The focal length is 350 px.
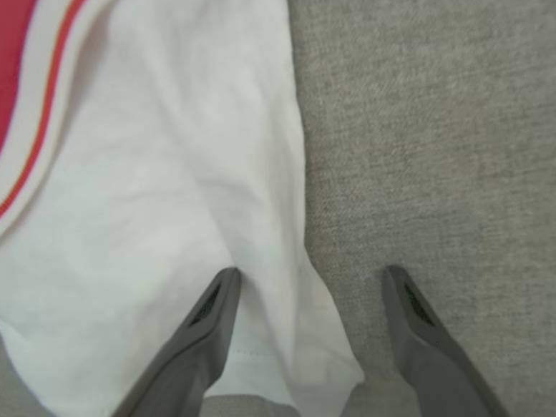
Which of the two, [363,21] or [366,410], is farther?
[366,410]

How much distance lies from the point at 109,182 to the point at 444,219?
9.3 centimetres

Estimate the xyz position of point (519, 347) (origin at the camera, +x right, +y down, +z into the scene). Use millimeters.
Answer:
(65, 38, 90)

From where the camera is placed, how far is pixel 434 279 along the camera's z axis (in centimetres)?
9.3

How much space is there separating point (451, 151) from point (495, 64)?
22 mm

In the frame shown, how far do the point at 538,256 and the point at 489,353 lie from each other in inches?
1.20

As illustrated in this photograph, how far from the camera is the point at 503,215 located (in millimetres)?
84

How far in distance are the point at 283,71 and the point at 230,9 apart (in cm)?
1.9

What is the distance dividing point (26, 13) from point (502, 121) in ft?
0.41

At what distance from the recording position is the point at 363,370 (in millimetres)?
107

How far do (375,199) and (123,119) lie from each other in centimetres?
7.2

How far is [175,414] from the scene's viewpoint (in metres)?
0.07

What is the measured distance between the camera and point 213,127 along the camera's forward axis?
0.299ft

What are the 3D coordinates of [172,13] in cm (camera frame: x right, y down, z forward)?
(-2.4, -4.6, 8.5)

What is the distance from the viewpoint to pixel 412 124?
8.7 cm

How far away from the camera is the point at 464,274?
91mm

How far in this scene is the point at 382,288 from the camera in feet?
0.32

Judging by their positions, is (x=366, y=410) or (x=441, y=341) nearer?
(x=441, y=341)

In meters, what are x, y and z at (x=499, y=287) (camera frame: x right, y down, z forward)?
(0.058, 0.021, 0.088)

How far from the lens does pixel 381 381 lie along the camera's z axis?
106 mm

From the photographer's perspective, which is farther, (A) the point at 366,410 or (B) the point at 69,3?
(A) the point at 366,410
